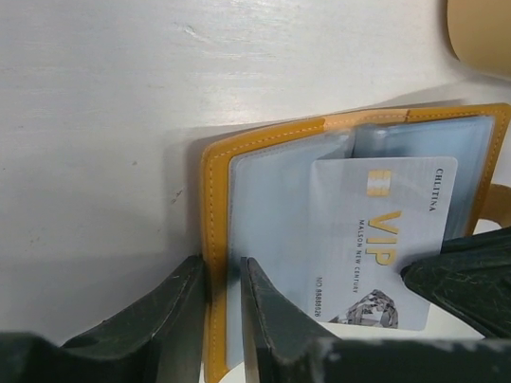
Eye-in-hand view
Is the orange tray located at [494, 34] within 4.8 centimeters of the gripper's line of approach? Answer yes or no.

No.

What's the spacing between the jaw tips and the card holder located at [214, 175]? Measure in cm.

Roughly 3.5 centimeters.

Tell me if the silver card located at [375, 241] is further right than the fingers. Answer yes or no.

Yes.

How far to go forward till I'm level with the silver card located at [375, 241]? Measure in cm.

Roughly 2.1 centimeters.

